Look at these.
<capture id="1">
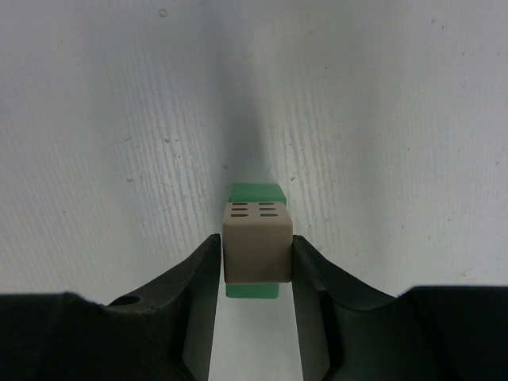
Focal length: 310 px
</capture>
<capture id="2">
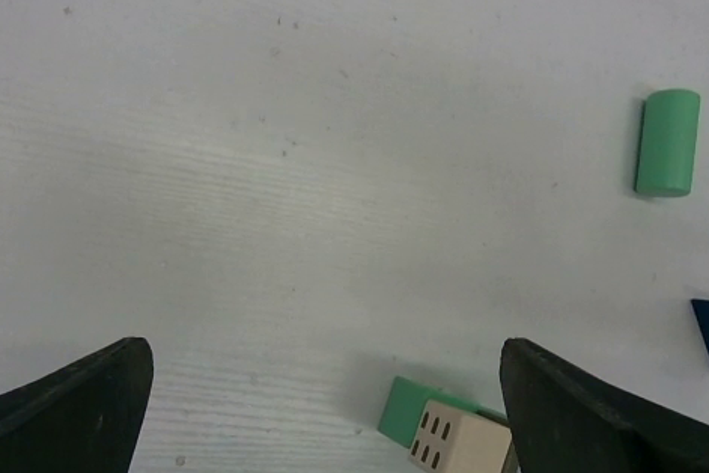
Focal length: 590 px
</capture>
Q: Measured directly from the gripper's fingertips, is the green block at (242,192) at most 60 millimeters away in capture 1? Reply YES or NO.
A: YES
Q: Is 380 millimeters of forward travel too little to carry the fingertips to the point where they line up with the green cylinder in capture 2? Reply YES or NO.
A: NO
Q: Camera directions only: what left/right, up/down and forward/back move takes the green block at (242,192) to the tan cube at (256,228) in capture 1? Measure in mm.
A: 8 to the right, 15 down, 44 back
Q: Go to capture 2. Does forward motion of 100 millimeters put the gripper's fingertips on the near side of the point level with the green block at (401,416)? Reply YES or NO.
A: NO
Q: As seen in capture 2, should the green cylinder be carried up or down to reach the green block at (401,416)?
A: down
